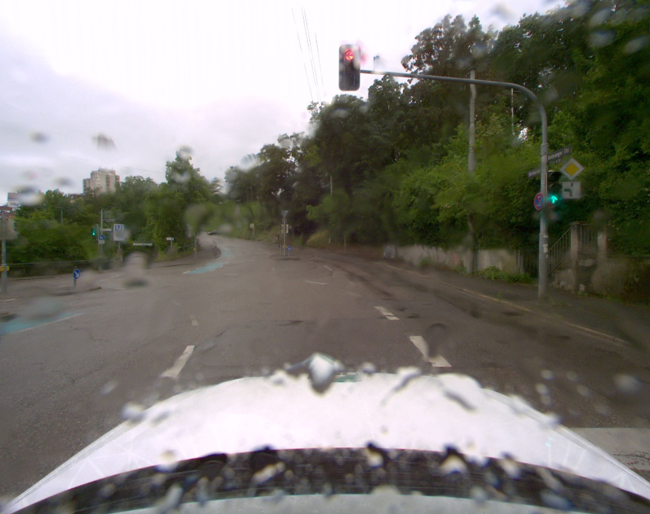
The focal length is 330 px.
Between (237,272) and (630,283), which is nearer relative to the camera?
(630,283)

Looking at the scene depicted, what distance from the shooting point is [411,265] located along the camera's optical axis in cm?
2014

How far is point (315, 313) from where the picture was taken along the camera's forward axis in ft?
24.7

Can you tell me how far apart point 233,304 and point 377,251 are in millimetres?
22564

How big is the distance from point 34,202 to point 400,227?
75434 millimetres

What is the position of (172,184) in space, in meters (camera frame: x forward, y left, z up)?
(38.02, 17.69, 8.32)

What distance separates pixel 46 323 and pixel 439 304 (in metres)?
9.43

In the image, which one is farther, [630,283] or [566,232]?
[566,232]

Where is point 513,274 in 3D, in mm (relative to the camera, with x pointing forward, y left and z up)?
(12074, -6988, -629)

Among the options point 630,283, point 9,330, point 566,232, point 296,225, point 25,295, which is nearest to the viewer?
point 9,330

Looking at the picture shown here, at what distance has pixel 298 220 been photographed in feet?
170

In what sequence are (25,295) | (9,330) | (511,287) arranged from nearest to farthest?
(9,330) → (511,287) → (25,295)

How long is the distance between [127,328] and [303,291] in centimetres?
547

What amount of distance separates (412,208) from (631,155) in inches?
492

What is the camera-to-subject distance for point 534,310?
7.41 m

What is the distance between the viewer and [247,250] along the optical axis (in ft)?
135

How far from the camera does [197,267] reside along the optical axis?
76.6ft

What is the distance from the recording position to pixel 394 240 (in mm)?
27504

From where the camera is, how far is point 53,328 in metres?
7.15

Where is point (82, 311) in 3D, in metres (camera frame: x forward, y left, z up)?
(8.99, 6.54, -1.44)

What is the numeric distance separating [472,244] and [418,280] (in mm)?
3412

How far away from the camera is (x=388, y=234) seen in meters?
27.1

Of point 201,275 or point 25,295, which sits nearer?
point 25,295
